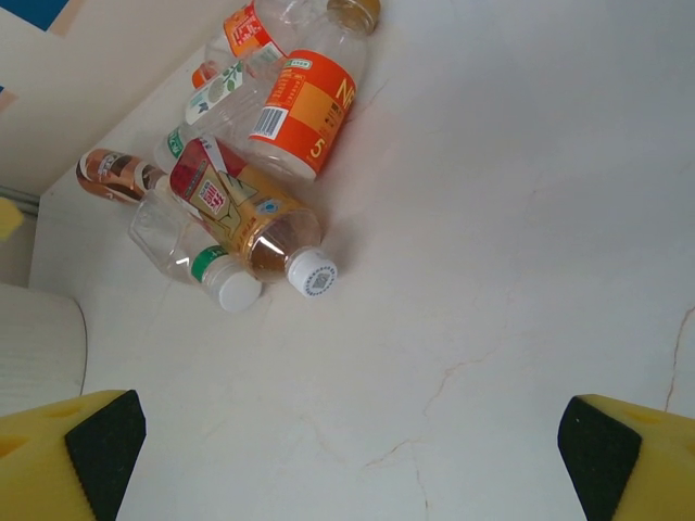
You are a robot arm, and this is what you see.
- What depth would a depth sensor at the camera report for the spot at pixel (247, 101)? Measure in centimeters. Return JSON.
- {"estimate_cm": 35.9}
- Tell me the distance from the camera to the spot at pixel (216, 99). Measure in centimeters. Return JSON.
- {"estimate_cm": 36.5}
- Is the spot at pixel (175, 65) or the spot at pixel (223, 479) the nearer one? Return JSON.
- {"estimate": "spot at pixel (223, 479)"}
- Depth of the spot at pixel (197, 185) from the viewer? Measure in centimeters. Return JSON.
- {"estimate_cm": 34.2}
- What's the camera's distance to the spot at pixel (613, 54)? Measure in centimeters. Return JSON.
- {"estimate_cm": 23.8}
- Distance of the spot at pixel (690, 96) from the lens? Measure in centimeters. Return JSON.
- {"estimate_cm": 21.2}
